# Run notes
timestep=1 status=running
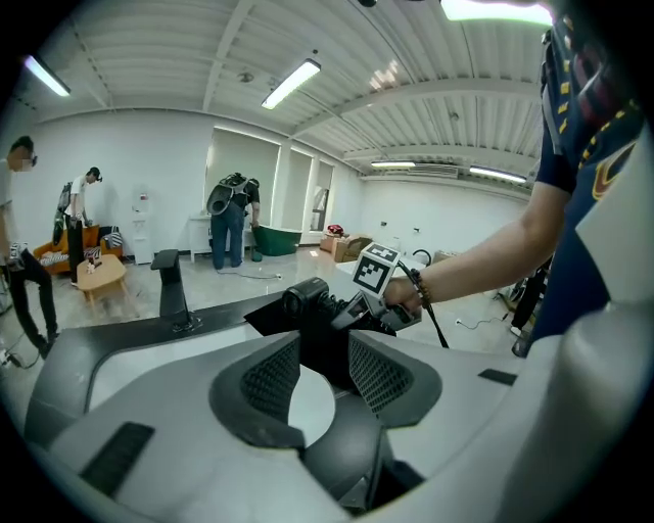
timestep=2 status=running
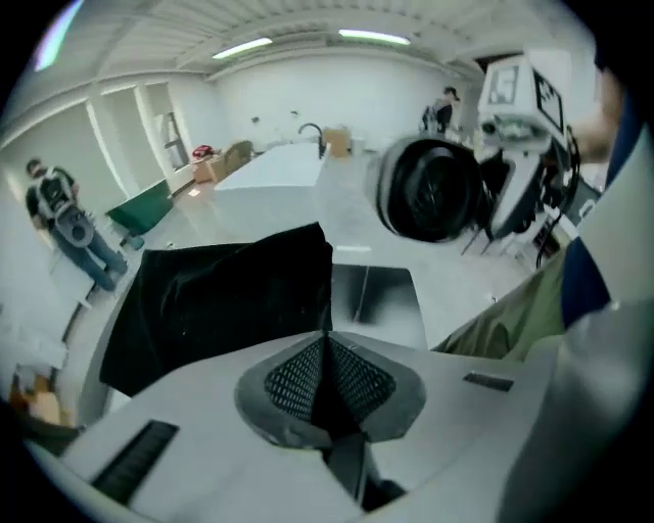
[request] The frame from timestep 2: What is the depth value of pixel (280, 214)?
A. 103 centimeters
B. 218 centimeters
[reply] A
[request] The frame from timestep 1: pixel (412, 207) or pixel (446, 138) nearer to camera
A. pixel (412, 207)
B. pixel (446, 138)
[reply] B
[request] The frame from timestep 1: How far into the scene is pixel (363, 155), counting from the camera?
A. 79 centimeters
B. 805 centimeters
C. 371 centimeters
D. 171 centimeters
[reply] C
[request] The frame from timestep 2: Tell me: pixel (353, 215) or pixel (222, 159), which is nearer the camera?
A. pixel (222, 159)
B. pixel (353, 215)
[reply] B
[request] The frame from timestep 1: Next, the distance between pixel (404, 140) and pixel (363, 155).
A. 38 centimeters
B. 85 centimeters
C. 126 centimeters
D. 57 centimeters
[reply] C
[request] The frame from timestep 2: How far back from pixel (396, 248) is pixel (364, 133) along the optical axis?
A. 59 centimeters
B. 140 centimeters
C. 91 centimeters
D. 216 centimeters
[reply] D
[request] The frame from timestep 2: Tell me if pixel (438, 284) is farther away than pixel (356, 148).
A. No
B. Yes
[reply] A
